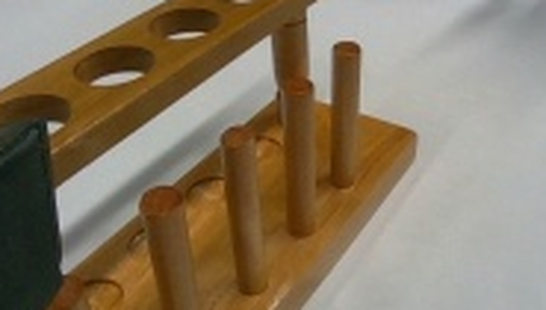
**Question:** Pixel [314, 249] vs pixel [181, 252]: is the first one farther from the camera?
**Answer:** yep

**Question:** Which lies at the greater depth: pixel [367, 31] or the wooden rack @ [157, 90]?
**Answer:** pixel [367, 31]

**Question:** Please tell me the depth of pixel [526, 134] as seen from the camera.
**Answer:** roughly 28.3 centimeters

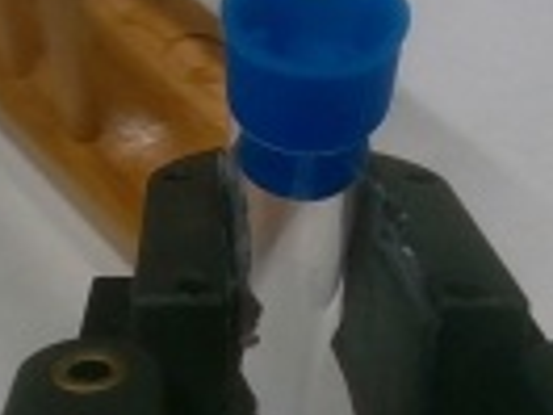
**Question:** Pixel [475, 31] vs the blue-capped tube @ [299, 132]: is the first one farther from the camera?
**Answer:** yep

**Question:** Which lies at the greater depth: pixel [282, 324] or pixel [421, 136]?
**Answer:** pixel [421, 136]

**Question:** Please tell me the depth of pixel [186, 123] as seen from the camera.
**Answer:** roughly 23.7 centimeters

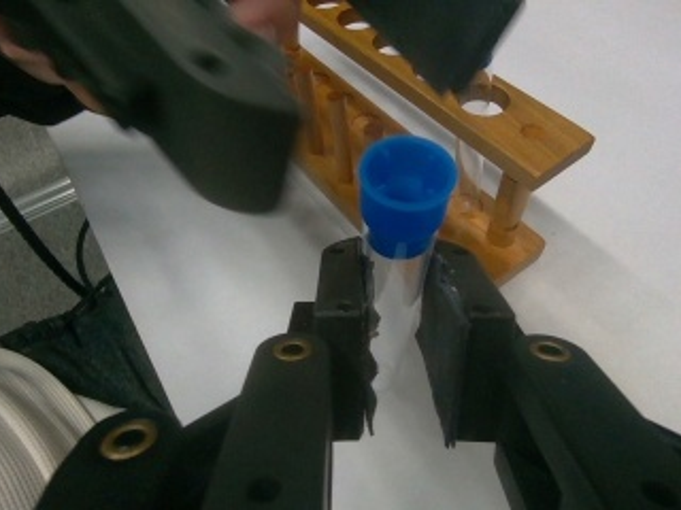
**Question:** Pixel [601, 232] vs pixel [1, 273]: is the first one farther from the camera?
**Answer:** nope

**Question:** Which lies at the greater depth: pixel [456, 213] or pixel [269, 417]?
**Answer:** pixel [456, 213]

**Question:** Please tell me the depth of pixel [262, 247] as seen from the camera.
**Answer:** roughly 27.0 centimeters

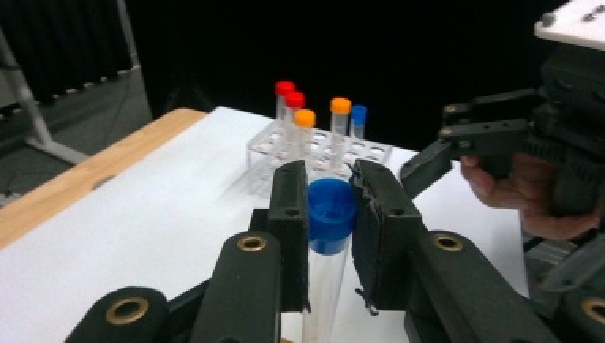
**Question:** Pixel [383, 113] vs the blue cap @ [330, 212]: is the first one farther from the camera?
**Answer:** yep

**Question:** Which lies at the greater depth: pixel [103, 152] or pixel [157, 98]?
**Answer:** pixel [157, 98]

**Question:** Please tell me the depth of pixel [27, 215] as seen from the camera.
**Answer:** roughly 41.3 centimeters

